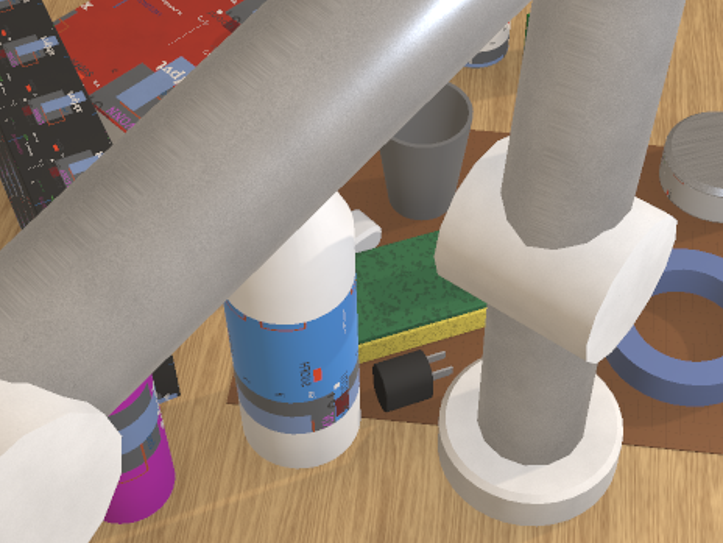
(1) how far the cup at (430, 166) from pixel (346, 529)
Use centimetres. Answer in JSON.
Solution: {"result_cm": 25.4}
(2) Give the depth of the can at (722, 167) relative to the camera. Use centimetres. Answer in JSON.
Solution: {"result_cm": 98.1}
(3) What distance separates the charger at (405, 379) from the camera? Use centimetres. Answer in JSON.
Solution: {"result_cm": 87.5}
(4) How much distance separates the camera from the cup at (430, 166)? Use centimetres. Answer in JSON.
Solution: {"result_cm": 94.7}
